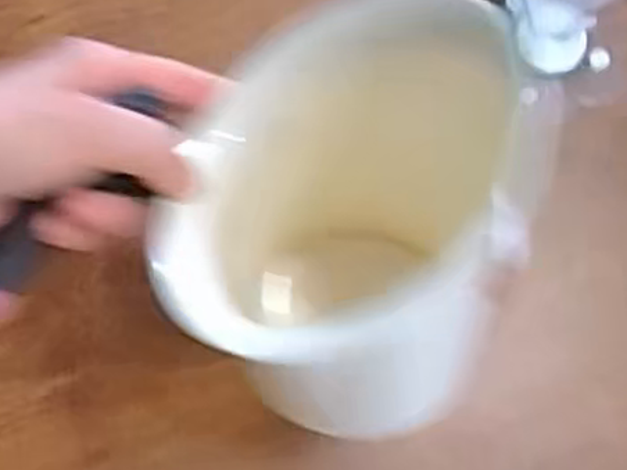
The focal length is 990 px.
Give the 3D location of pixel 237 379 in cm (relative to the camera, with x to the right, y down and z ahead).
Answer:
(-4.2, 7.8, 53.4)

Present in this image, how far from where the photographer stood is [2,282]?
0.375m

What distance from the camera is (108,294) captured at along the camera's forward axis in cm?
53.0

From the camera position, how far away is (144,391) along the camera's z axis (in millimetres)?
528

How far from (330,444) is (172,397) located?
0.289ft

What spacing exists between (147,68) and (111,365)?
7.77 inches

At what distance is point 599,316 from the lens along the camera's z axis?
573 mm

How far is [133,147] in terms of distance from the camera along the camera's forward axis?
36.6 centimetres

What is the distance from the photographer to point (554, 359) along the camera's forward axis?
0.566m

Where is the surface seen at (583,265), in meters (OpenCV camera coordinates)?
(0.145, 0.017, 0.577)

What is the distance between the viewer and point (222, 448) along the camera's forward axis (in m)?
0.530

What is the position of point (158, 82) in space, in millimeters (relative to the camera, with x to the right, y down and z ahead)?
(-63, -62, 395)

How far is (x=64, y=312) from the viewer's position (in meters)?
0.528

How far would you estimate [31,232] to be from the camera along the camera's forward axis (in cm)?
37.0

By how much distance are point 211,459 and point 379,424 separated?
0.128 meters
